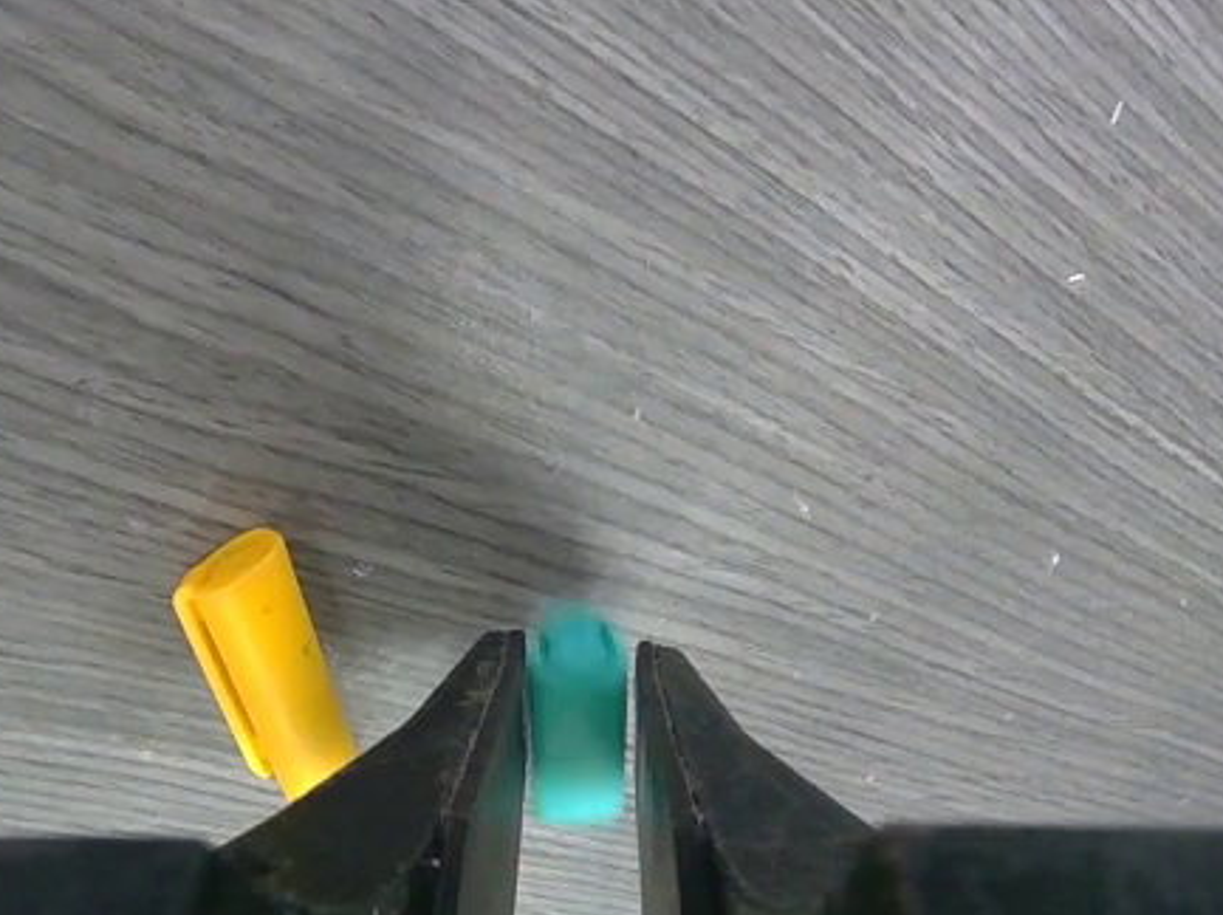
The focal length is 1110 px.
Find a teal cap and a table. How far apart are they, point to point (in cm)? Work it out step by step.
Teal cap: pixel (580, 724), depth ≈ 14.1 cm
Table: pixel (874, 193), depth ≈ 15.1 cm
Gap in the image plane ≈ 8.1 cm
Depth gap = 15.1 − 14.1 = 1.0 cm
Distance = √(gap in the image plane² + depth gap²) = √(8.1² + 1.0²) = 8.2 cm
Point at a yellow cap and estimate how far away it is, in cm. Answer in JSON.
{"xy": [261, 656], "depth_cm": 13.2}
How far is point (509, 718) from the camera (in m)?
0.131
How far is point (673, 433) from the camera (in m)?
0.155
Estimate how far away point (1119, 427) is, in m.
0.194
